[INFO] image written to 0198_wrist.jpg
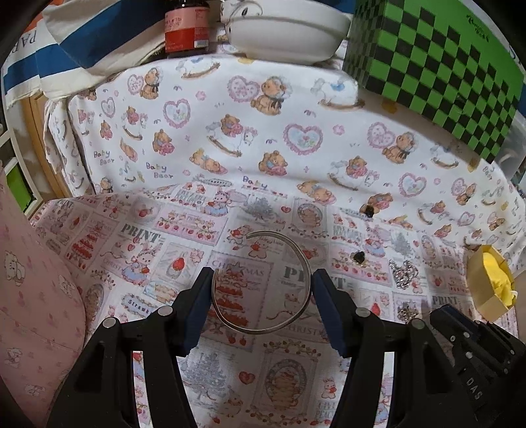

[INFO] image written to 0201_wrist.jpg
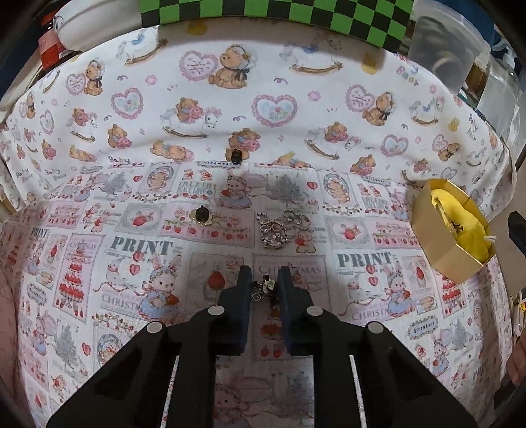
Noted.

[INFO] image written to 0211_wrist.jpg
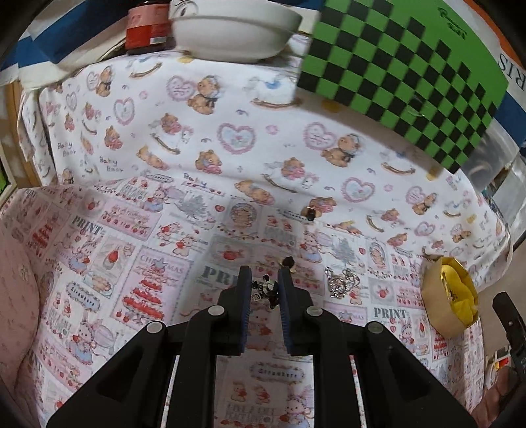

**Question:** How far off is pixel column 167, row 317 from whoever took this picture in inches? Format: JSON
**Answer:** {"answer_in": 5}

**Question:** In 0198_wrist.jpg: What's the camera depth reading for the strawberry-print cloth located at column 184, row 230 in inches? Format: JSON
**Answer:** {"answer_in": 7}

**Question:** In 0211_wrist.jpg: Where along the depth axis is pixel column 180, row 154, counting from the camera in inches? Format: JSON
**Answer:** {"answer_in": 8}

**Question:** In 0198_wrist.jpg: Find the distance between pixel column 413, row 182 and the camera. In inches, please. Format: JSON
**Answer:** {"answer_in": 7}

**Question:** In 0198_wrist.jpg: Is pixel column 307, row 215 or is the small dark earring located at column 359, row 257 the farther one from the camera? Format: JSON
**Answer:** {"answer": "pixel column 307, row 215"}

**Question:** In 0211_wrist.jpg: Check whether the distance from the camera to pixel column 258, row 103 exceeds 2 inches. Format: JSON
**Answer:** {"answer": true}

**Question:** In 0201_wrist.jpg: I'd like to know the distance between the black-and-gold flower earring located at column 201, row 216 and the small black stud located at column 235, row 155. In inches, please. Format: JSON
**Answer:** {"answer_in": 3}

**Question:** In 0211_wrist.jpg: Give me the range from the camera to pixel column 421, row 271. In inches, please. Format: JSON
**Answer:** {"answer_in": 9}

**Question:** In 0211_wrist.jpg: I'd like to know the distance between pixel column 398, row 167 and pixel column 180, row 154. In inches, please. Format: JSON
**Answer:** {"answer_in": 9}

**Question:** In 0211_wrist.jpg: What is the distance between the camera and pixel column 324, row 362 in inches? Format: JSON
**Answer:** {"answer_in": 2}

